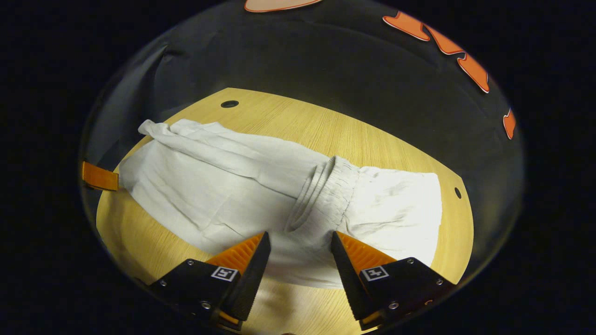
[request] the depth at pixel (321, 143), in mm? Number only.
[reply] 335
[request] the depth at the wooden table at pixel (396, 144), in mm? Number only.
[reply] 404
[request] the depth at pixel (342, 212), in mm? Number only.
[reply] 166
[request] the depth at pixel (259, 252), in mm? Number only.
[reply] 104
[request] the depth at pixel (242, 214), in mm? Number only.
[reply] 166
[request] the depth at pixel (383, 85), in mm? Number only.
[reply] 285
